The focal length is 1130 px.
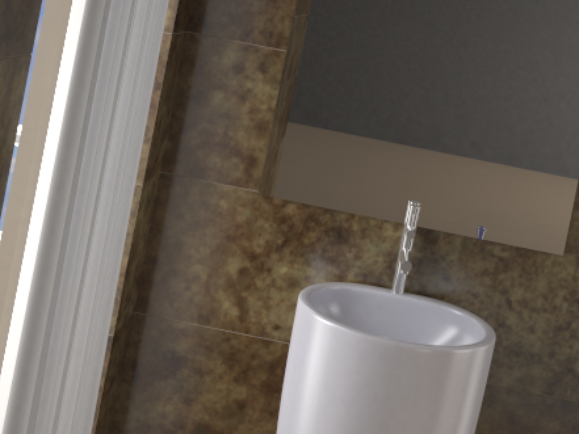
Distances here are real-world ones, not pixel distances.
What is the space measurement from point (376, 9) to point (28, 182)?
912 millimetres

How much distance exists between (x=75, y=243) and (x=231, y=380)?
43.5 inches

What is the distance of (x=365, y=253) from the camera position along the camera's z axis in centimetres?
287

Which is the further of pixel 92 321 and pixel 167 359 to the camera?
pixel 167 359

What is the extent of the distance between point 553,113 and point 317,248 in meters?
0.67

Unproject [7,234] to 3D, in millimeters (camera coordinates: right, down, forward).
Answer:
(-640, 30, 2689)

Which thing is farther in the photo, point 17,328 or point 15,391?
point 17,328

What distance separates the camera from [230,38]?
9.19 ft

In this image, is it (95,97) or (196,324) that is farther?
(196,324)

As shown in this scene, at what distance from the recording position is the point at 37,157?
8.71 feet

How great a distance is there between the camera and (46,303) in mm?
1850

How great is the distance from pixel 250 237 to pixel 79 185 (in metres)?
1.01

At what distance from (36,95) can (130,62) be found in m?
0.61

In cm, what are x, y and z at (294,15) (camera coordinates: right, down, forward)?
(1, -50, 277)

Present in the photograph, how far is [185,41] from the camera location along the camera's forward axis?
9.20ft

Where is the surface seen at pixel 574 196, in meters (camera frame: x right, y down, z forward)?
(0.70, -0.05, 2.78)

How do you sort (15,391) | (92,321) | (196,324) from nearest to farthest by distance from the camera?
(15,391)
(92,321)
(196,324)

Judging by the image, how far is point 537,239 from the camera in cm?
281

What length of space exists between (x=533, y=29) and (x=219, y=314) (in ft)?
3.45

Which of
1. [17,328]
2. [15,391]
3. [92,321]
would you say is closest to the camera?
[15,391]

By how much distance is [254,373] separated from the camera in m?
2.95

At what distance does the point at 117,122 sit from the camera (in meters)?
2.11

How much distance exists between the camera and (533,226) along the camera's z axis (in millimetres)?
2809
